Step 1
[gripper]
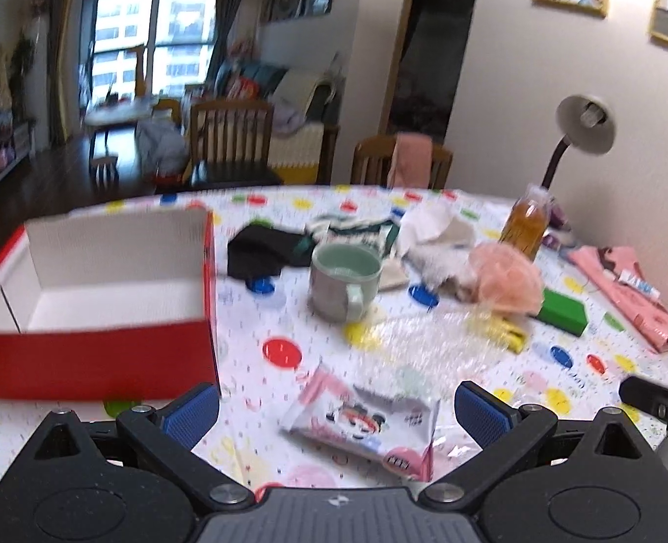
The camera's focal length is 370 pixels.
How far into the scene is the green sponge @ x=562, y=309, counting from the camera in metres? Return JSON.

{"result_m": 0.502}

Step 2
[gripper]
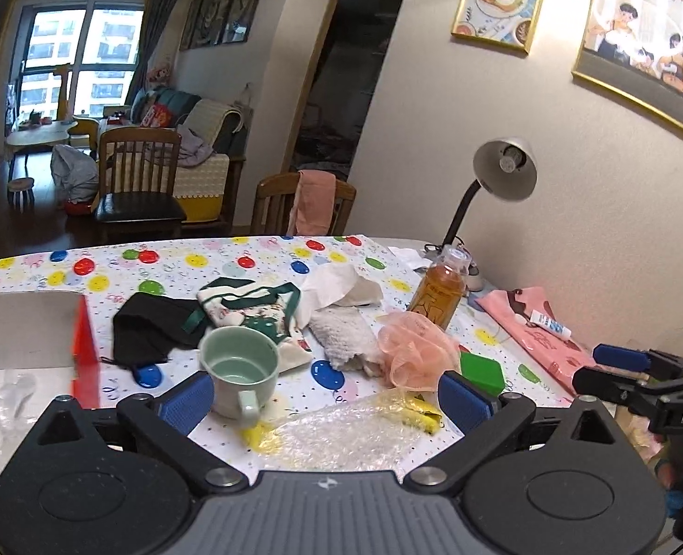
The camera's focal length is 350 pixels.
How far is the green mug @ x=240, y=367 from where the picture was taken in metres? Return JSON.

{"result_m": 0.386}

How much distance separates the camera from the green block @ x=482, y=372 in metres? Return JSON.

{"result_m": 0.502}

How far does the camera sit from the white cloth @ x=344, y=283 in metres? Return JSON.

{"result_m": 0.589}

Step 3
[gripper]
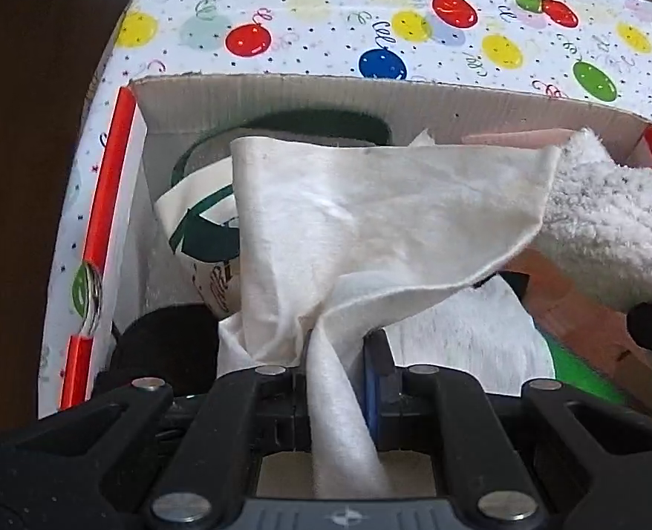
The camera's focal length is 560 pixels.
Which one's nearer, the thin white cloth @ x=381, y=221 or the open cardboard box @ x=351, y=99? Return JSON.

{"result": "thin white cloth"}

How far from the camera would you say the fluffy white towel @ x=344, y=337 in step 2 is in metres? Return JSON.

{"result_m": 0.479}

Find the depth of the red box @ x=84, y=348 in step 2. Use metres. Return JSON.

{"result_m": 0.257}

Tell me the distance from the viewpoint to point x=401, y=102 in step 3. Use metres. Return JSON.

{"result_m": 0.254}

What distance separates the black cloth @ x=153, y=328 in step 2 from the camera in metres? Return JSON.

{"result_m": 0.401}

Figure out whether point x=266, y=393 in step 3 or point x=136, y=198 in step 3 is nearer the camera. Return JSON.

{"result": "point x=266, y=393 in step 3"}

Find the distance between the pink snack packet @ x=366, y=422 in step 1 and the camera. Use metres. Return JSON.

{"result_m": 0.303}

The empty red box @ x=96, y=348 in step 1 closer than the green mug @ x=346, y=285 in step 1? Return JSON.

{"result": true}

